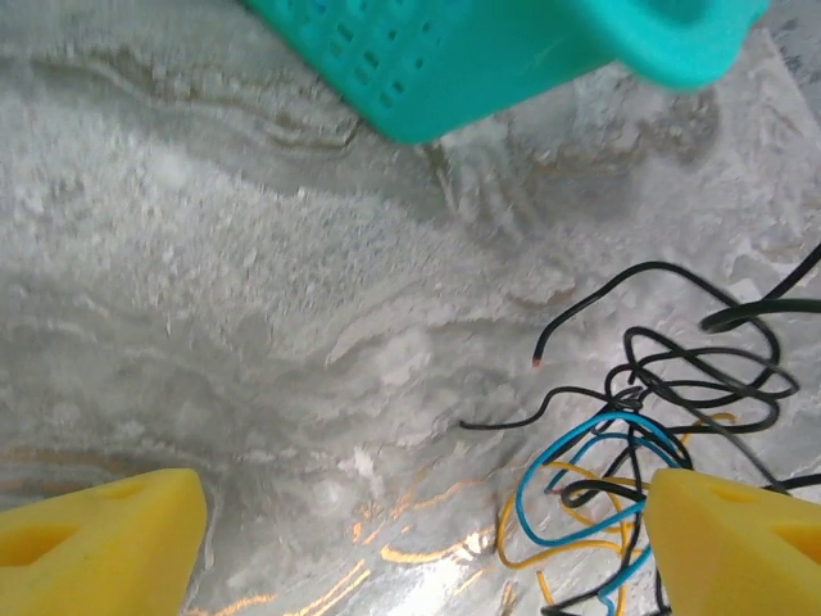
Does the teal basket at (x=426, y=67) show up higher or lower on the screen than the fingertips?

higher

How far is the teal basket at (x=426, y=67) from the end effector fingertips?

4.5 inches

